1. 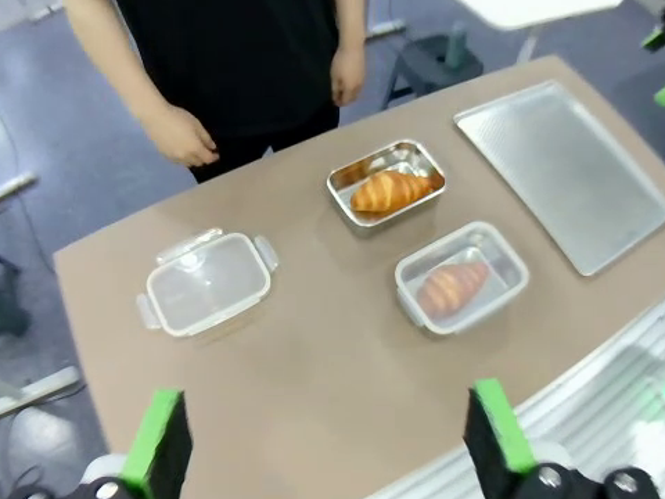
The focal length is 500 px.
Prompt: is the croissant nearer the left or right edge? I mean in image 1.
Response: Right.

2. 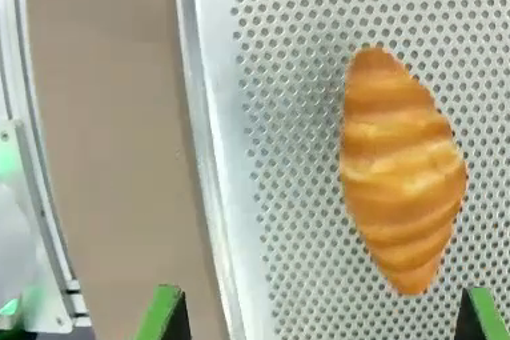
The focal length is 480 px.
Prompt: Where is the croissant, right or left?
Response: Right.

